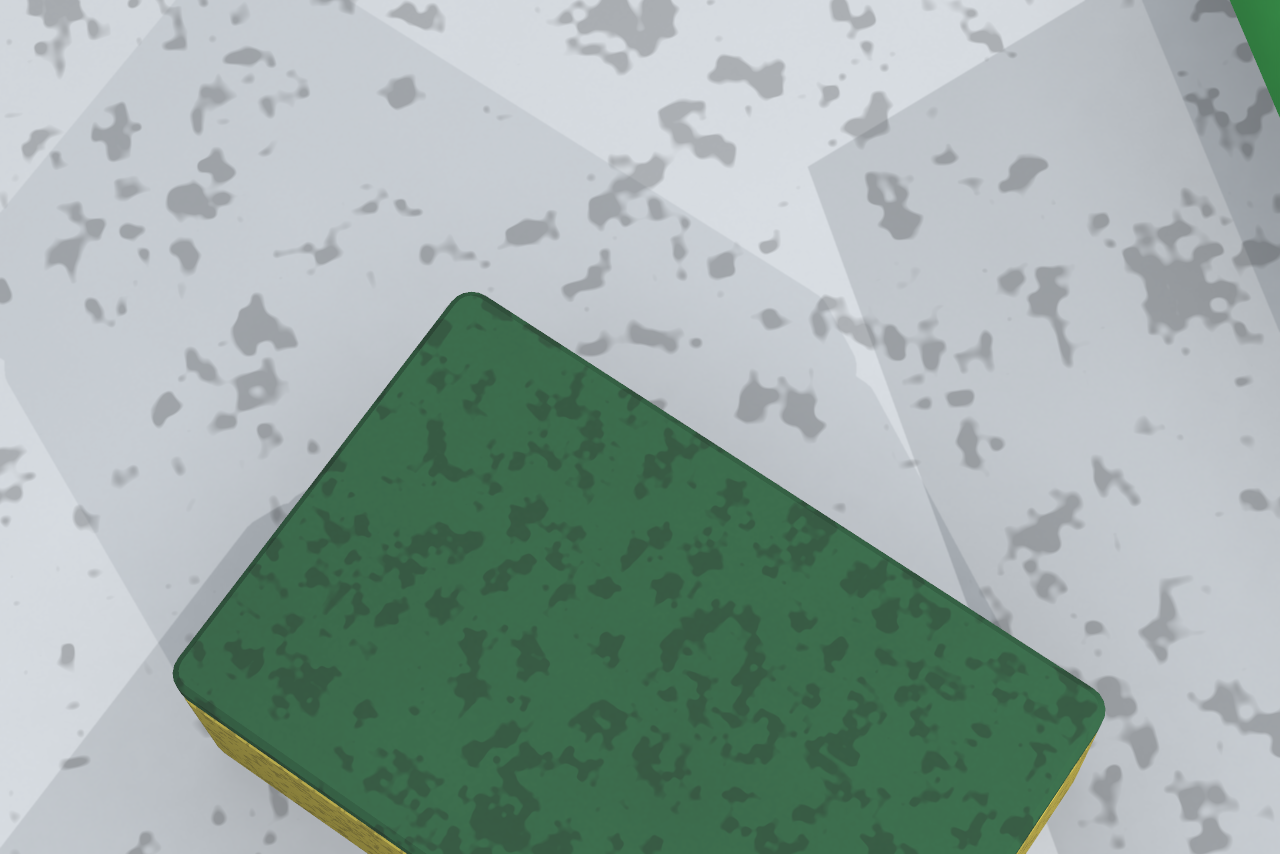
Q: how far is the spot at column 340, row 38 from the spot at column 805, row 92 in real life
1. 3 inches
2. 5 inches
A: 1
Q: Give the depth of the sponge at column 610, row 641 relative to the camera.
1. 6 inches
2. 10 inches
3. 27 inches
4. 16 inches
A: 4
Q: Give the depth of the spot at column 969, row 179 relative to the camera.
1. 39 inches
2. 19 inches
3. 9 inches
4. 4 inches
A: 2
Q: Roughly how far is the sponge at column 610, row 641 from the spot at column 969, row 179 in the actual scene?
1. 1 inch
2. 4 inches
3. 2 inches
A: 2
